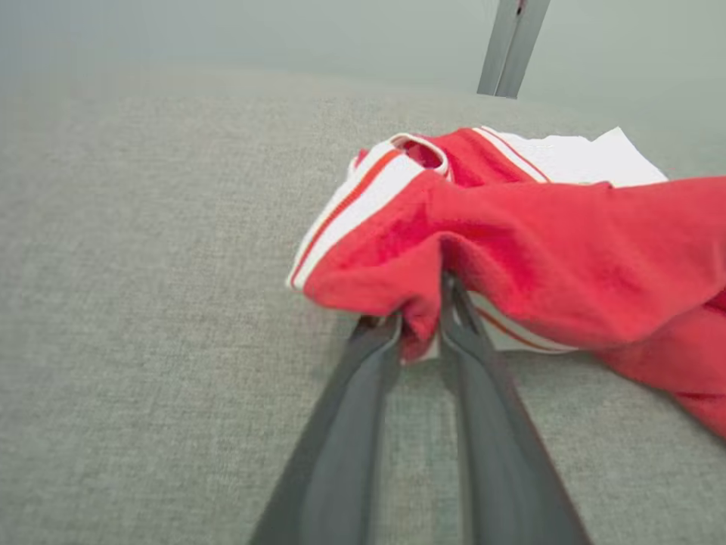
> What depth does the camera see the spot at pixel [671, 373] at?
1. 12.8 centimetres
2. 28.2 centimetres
1. 12.8 centimetres
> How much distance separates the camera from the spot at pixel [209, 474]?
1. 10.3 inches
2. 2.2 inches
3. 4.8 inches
3. 4.8 inches
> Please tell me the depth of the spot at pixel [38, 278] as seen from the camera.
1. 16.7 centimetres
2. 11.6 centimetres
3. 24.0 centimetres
1. 16.7 centimetres
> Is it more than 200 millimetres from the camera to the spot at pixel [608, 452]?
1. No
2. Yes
1. No
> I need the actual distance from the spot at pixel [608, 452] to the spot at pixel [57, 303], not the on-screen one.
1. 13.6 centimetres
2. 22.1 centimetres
2. 22.1 centimetres
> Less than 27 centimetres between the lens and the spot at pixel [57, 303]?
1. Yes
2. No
1. Yes
